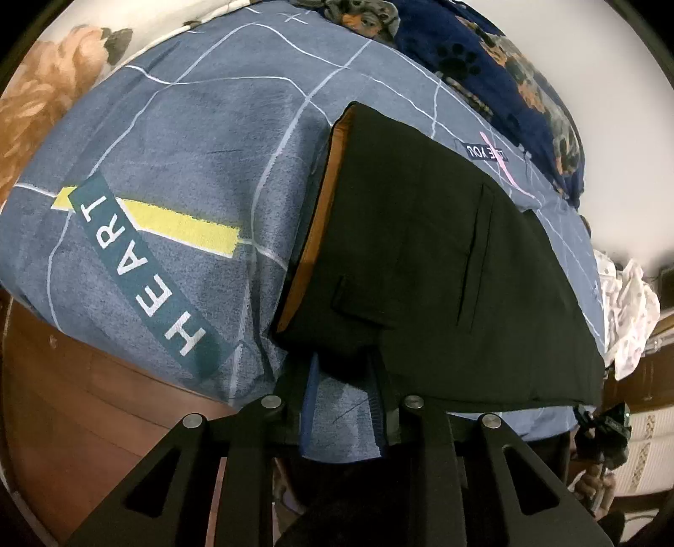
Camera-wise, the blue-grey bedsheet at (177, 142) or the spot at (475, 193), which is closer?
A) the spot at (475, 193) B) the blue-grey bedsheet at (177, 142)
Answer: B
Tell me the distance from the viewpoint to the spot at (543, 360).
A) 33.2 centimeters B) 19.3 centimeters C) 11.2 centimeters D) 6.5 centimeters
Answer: B
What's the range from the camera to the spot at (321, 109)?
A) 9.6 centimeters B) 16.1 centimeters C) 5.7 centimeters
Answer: B
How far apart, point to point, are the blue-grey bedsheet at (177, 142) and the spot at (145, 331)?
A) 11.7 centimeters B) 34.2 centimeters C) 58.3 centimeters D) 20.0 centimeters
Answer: A
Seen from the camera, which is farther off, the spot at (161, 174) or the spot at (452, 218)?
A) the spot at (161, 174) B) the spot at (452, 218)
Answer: B
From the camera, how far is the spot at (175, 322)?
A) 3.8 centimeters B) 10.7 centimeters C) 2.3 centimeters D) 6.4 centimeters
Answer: B
